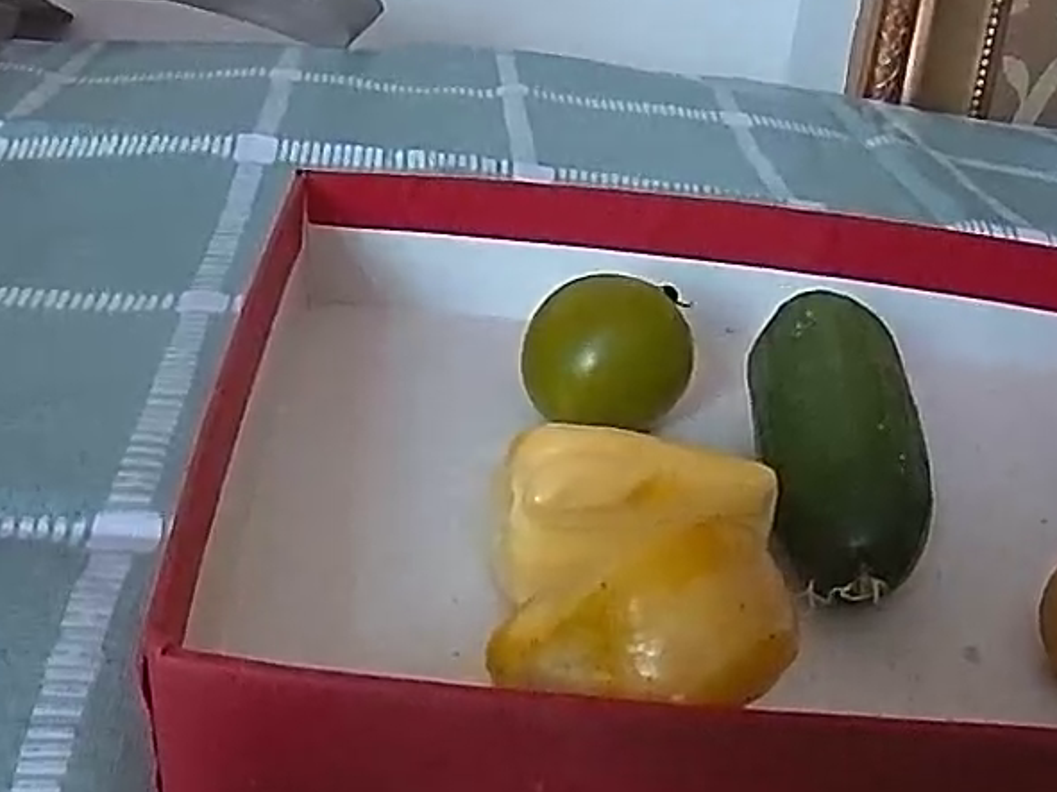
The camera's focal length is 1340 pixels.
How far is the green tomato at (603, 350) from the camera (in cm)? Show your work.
Actual size ≈ 3.6 cm
Endpoints: (522, 341), (692, 360)
Size in pixels = √((692 − 522)² + (360 − 341)²) = 171 px
Depth = focal length × actual size ÷ size in pixels = 1340 × 3.6 ÷ 171 = 28.2 cm
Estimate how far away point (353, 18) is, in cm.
54.3
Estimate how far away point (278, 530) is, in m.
0.245
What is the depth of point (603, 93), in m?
0.523
